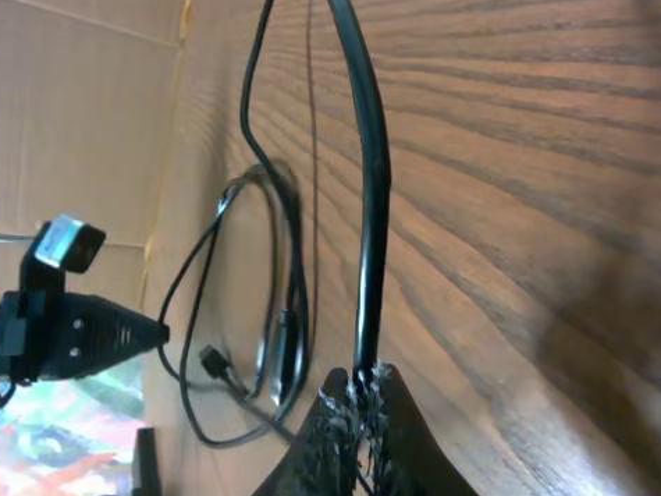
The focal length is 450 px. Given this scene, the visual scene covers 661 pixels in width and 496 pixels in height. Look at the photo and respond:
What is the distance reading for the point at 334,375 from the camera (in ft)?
0.292

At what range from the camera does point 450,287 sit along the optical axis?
0.421ft

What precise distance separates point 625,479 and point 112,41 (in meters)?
0.918

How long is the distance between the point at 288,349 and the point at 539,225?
0.145 m

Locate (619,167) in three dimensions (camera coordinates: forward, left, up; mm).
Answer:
(87, -58, 16)

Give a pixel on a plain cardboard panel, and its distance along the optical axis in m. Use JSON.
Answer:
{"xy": [38, 109], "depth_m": 0.781}

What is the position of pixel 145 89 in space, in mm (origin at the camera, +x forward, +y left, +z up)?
(832, 335, 287)

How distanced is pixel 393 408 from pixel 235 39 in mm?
428

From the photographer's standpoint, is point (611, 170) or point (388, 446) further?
point (611, 170)

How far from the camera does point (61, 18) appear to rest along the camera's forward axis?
75.2 cm

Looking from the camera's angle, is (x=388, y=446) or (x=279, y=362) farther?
(x=279, y=362)

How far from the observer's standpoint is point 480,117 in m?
0.124

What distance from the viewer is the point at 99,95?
80.8 centimetres

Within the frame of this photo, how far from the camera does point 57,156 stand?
32.11 inches

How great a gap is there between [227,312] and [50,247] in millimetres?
156

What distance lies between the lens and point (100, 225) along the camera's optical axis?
0.877m

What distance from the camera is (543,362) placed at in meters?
0.098

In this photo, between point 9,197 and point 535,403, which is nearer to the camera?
point 535,403
